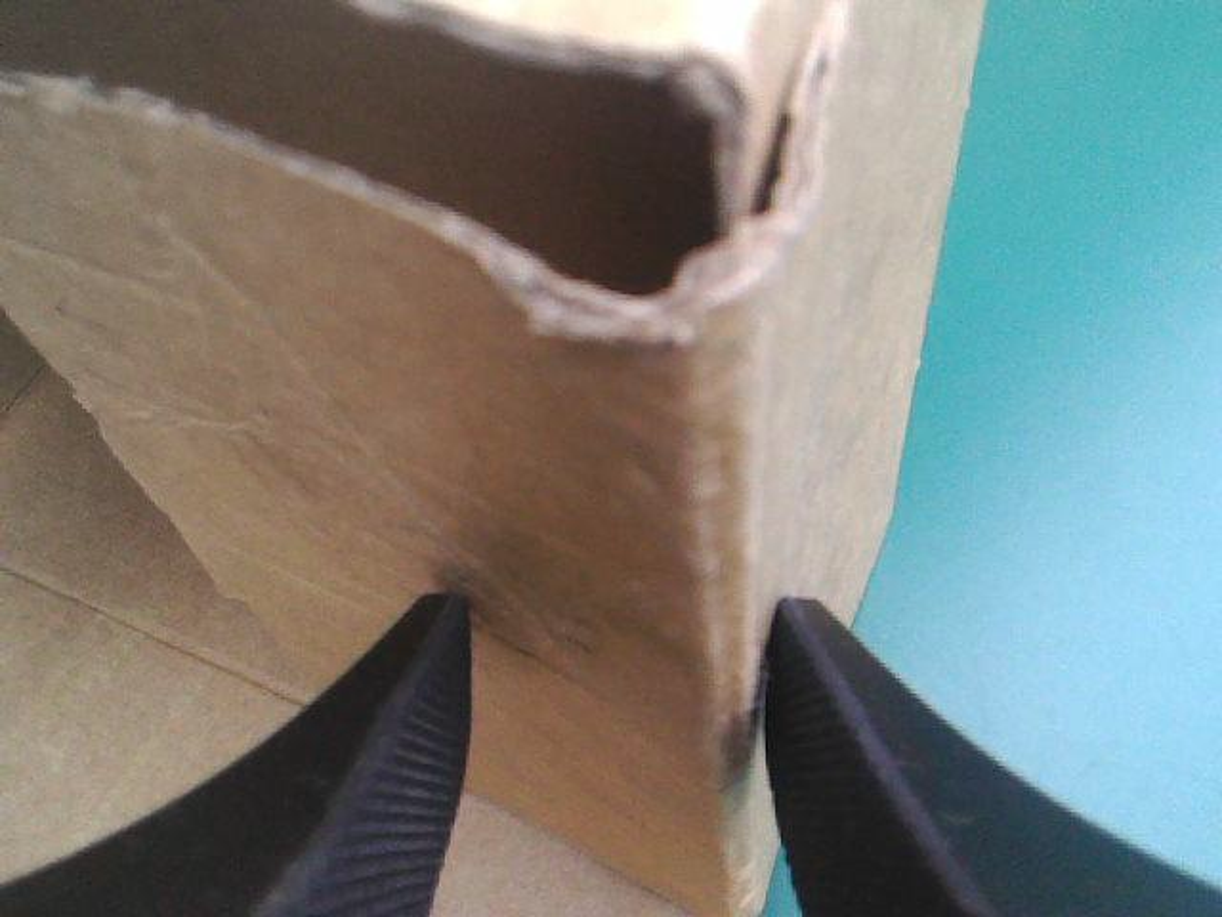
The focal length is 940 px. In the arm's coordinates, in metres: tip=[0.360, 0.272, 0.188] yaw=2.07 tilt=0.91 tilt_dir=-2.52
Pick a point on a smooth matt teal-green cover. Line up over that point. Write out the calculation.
Smooth matt teal-green cover: pixel (1045, 597)
Spot straight below the gripper: (619, 662)
Offset right in the image ≈ 0.086 m
Offset up in the image ≈ 0.044 m
Image right, in the arm's axes = (cos(yaw), sin(yaw)) = (cos(2.07), sin(2.07)) = (-0.479, 0.878)
Image up, in the arm's axes = (-sin(yaw), cos(yaw)) = (-0.878, -0.479)
Move = offset right * image right + offset up * image up = 0.086 * (-0.479, 0.878) + 0.044 * (-0.878, -0.479) = (-0.080, 0.054) m
New position = tip + move = (0.360, 0.272) + (-0.080, 0.054) = (0.280, 0.326) m
Distance to move = sqrt((-0.080)^2 + 0.054^2) = 0.097 m
Already lined up (within 0.02 m)? 0.097 >= 0.02, so no
